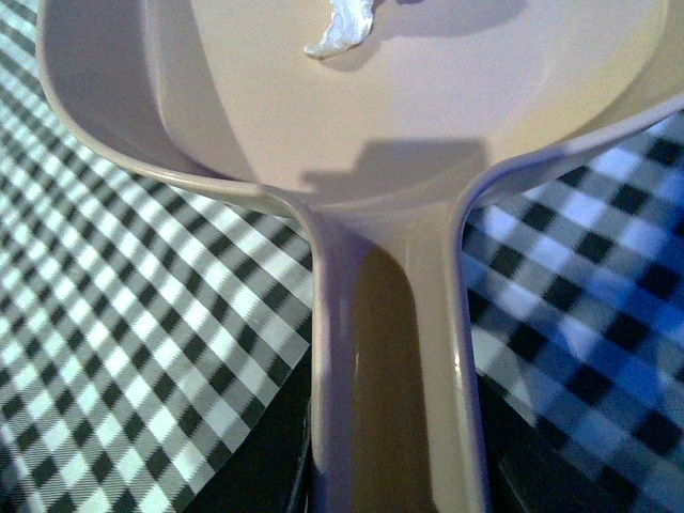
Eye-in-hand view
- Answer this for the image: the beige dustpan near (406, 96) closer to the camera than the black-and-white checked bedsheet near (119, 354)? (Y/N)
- Y.
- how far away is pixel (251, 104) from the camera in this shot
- The depth is 16.8 centimeters.
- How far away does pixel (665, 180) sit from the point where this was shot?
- About 13.4 centimeters from the camera.
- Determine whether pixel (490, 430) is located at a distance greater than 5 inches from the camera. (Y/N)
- N.
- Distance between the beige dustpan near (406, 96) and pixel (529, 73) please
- Approximately 4.3 centimeters.
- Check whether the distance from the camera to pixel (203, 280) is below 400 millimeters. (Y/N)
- Y.
